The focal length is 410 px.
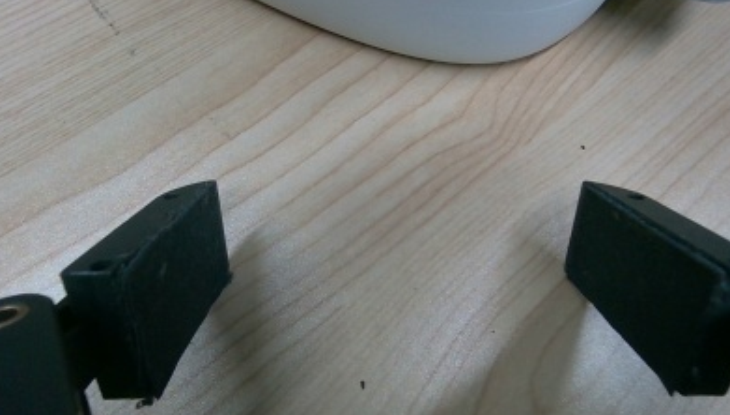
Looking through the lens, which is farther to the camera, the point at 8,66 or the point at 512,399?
the point at 8,66

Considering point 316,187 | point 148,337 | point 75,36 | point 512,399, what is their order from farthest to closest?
point 75,36 > point 316,187 > point 512,399 > point 148,337

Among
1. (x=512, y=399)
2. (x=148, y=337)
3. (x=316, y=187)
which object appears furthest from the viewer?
(x=316, y=187)

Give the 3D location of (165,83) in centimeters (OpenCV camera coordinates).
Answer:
(-6.0, -3.7, 12.2)

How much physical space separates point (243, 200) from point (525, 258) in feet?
0.24

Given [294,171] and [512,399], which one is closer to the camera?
[512,399]

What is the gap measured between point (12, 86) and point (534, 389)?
0.536 feet

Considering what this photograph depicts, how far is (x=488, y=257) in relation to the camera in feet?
0.33

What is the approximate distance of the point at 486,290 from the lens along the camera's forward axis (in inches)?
3.79

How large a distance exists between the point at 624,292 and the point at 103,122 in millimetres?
136

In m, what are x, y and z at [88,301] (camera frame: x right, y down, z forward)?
(-0.040, 0.014, 0.059)

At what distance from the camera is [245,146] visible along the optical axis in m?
0.11

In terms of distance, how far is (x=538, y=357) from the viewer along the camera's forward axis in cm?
9.0

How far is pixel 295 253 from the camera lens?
100 millimetres

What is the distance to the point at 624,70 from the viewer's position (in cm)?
12.6

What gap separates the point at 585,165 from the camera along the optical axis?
11.1 cm

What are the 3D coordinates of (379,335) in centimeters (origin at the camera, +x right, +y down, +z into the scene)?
(0.3, 2.9, 9.2)

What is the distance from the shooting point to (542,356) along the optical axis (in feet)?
0.30

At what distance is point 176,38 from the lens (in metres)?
0.13

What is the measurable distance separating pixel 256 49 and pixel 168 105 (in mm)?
32

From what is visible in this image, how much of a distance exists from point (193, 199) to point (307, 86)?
56mm

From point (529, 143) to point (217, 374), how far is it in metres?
0.10
